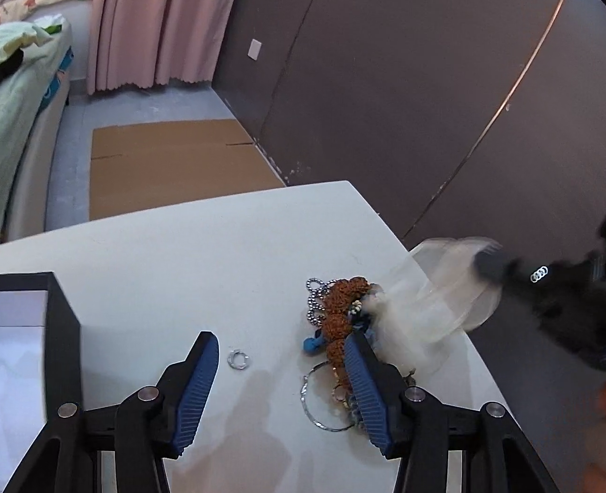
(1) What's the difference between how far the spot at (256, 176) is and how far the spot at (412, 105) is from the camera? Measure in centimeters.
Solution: 44.6
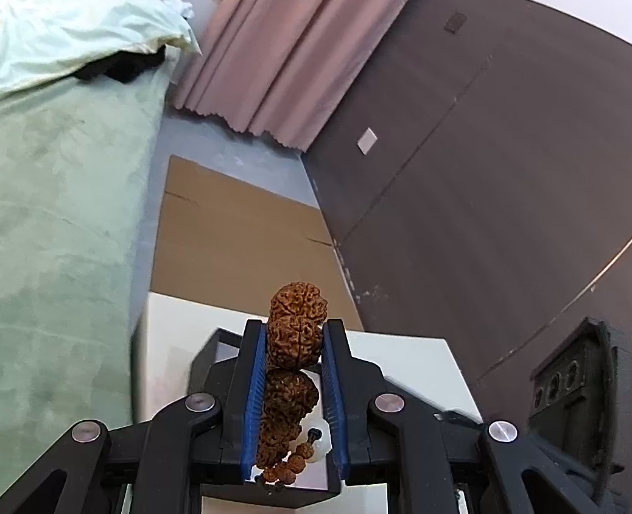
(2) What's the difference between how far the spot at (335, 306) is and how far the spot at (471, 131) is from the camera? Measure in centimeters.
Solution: 19.4
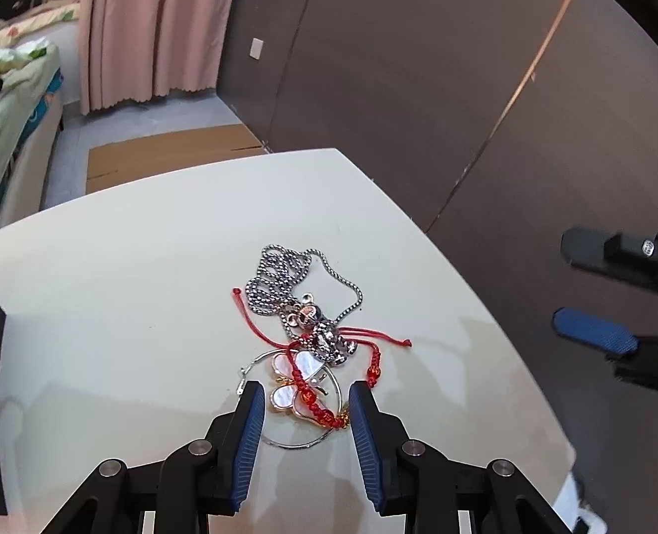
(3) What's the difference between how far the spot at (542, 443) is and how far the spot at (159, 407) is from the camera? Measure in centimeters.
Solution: 4.3
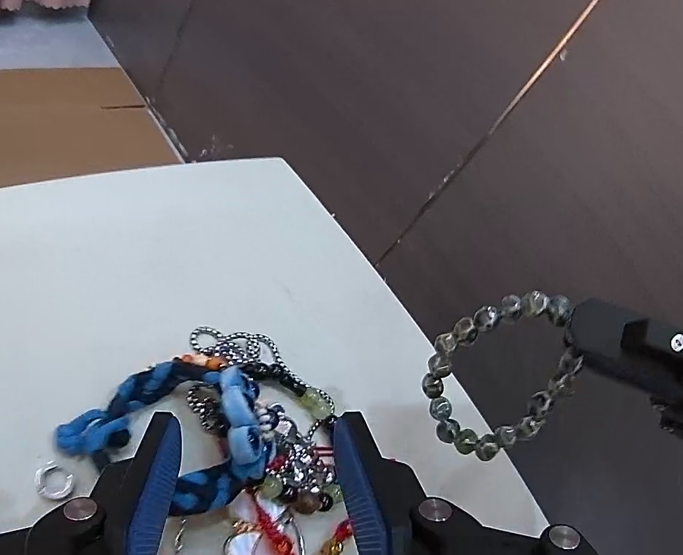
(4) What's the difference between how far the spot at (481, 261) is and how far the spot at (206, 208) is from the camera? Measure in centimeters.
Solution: 36.3
